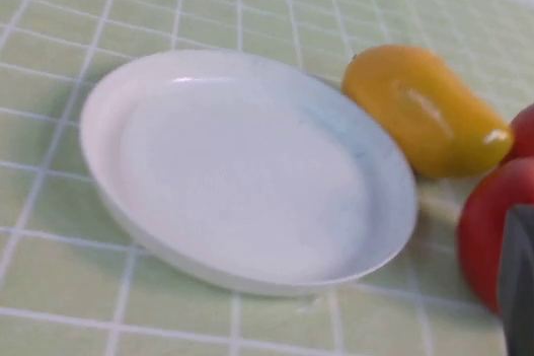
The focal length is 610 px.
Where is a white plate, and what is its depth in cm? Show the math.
Location: (244, 167)
Edges: (80, 122), (414, 225)
Size in pixels = √((414 − 80)² + (225 − 122)²) = 350 px
True size ≈ 17.6 cm
Depth = focal length × true size ÷ size in pixels = 610 × 17.6 ÷ 350 = 30.7 cm
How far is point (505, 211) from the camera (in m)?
0.299
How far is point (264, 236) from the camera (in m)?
0.301
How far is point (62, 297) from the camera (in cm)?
23.9
